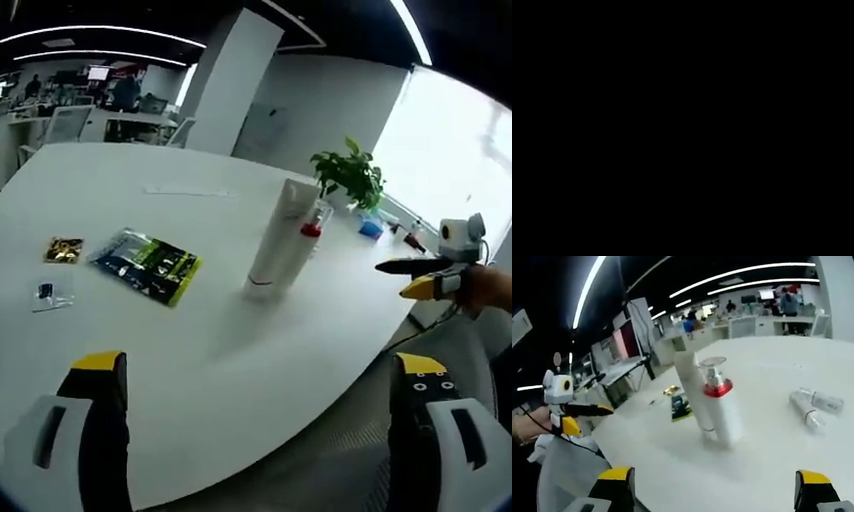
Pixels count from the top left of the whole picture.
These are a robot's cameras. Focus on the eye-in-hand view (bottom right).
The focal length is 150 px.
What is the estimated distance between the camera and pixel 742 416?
0.313 metres

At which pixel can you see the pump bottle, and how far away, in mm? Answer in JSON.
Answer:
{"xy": [719, 407], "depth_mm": 208}

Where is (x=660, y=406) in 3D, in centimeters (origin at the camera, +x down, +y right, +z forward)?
(7.6, -7.9, 50.2)

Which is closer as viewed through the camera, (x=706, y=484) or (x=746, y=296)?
(x=706, y=484)

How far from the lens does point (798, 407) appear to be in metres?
0.235

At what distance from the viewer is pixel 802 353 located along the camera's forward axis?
502 millimetres

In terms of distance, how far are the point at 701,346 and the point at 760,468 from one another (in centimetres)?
291.7

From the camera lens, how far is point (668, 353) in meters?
4.047

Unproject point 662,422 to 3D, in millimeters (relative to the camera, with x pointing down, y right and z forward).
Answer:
(109, -61, 410)

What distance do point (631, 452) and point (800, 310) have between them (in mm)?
4209

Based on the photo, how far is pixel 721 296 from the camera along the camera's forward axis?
197.36 inches

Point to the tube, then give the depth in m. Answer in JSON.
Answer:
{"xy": [691, 387], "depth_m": 0.238}

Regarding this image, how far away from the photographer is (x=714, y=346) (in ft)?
3.484

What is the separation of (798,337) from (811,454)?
0.946 meters

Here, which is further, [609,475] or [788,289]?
[788,289]

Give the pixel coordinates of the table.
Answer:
(840, 459)

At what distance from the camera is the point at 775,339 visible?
805 mm

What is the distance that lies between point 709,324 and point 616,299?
8.824ft

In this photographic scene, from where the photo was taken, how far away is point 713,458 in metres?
0.240

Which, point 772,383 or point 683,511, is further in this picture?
point 772,383
